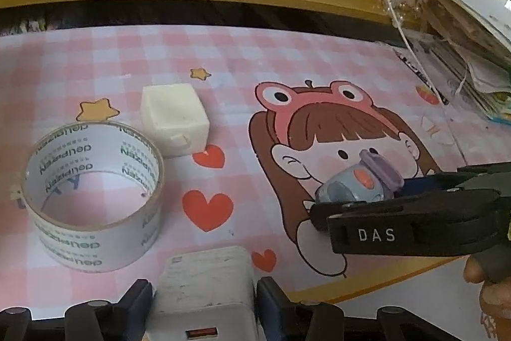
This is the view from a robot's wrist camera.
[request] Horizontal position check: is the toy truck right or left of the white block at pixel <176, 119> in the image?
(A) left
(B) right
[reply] B
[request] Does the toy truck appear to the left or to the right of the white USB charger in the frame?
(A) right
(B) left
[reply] A
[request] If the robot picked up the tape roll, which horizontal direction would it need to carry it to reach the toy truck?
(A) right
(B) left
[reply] A
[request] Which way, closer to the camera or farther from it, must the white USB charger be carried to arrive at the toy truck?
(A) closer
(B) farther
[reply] B
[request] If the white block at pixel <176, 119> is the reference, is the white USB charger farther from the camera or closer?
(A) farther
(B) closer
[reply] B
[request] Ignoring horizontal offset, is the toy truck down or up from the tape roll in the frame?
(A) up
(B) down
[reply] A
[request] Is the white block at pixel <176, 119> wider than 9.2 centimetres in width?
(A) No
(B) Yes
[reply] A
